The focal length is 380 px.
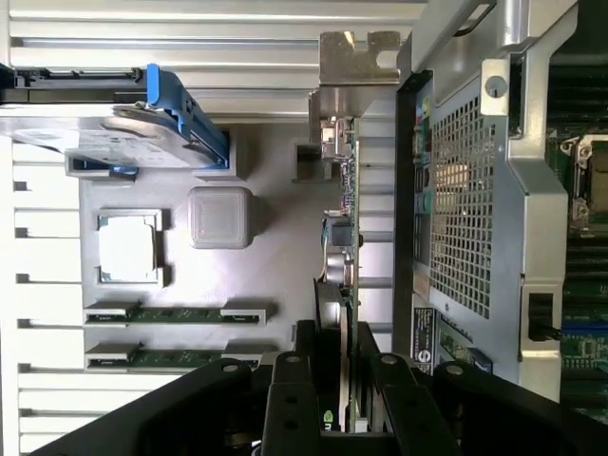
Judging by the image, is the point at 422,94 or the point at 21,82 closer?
the point at 21,82

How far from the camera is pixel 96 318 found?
30.0 centimetres

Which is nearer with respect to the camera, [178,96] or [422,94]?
[178,96]

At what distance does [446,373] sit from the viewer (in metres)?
0.103

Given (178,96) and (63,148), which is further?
(63,148)

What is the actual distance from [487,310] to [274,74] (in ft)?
0.803

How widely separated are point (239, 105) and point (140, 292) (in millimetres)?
180

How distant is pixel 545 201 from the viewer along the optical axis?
14.9cm

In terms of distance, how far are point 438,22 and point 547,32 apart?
73 millimetres

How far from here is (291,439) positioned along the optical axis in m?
0.071

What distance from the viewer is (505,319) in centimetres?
16.5

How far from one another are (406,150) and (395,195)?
37 millimetres

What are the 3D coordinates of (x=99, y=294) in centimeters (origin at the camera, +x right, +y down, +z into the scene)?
(-17.5, 5.4, 31.8)

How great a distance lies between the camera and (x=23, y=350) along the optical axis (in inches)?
13.01

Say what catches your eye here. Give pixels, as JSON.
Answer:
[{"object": "gpu", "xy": [339, 237]}]

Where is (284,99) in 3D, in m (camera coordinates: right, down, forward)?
(-0.016, -0.112, 0.315)

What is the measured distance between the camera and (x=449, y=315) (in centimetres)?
23.2

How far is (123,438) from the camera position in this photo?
2.86 inches
